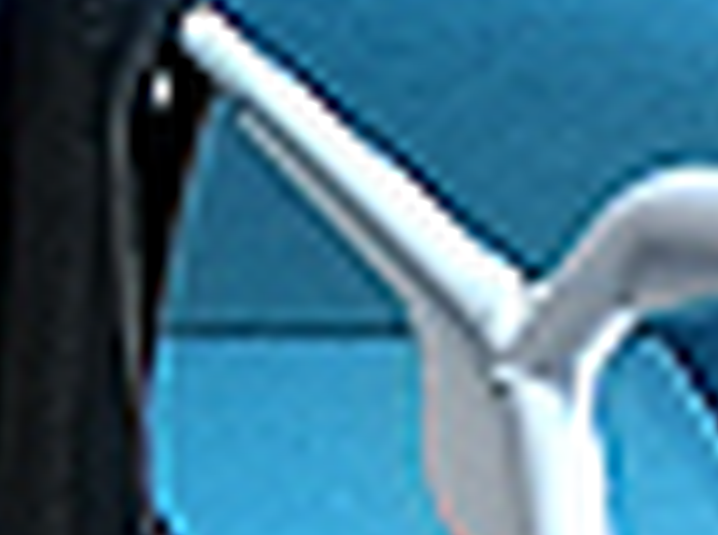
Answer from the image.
> does pixel <373, 119> exceed 30 inches in distance from the camera
(Y/N)
N
> Measure the straight-line distance from pixel <612, 91> to pixel <330, 429>. I need it in inches.
9.8 inches
> Which is nearer to us in this shot, pixel <204, 246> or pixel <387, 443>?
pixel <204, 246>
> What distance is there between pixel <232, 302> and pixel <373, 119>? I need it in inches.
6.8 inches
> In this picture, how far from the camera is pixel <527, 204>? I need it in inches.
21.9 inches
> Looking at this photo, would you say pixel <232, 302> is nearer to the camera than pixel <612, 91>? (Y/N)
N
> For this image, determine the depth of pixel <330, 429>. I need it in inches.
25.7 inches
